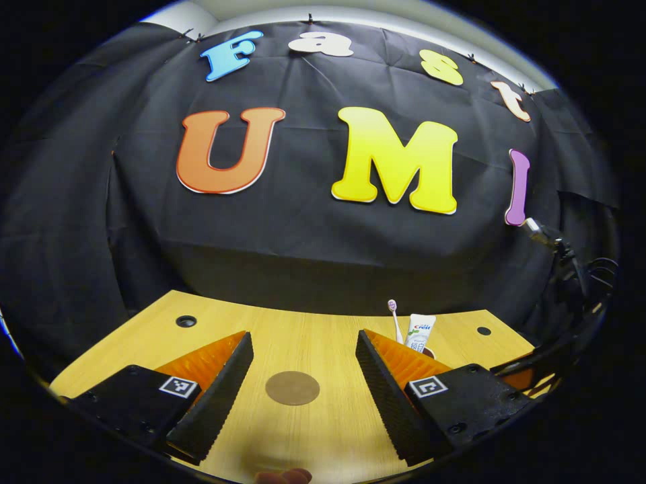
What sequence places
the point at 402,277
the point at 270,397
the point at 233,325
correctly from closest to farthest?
1. the point at 270,397
2. the point at 233,325
3. the point at 402,277

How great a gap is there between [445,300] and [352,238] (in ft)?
1.30

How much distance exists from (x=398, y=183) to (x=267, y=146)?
34.8 cm

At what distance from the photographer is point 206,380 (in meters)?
0.07

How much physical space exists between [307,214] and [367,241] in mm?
169

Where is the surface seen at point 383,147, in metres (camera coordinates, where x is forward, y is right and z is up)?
(0.494, 0.158, 0.277)

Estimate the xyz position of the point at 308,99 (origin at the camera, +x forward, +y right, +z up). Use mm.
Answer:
(478, -33, 452)

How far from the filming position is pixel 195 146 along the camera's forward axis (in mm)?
467

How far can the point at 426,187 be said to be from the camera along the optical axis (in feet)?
1.67

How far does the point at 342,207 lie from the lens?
0.52 metres

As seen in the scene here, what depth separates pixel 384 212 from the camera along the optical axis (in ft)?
1.73

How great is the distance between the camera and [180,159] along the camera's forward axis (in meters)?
0.47

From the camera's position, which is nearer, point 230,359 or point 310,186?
point 230,359

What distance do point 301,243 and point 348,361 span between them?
0.33m

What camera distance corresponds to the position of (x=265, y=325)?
489 millimetres

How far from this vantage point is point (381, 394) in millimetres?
79

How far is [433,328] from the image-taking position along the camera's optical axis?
0.54 metres

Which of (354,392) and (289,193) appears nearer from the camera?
(354,392)

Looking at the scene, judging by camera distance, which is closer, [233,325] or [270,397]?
[270,397]

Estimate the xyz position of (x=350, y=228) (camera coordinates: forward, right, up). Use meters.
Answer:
(0.529, 0.069, 0.037)

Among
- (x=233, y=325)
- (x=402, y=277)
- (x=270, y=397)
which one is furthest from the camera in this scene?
(x=402, y=277)

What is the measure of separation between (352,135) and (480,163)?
415mm

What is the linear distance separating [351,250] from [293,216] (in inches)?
6.84
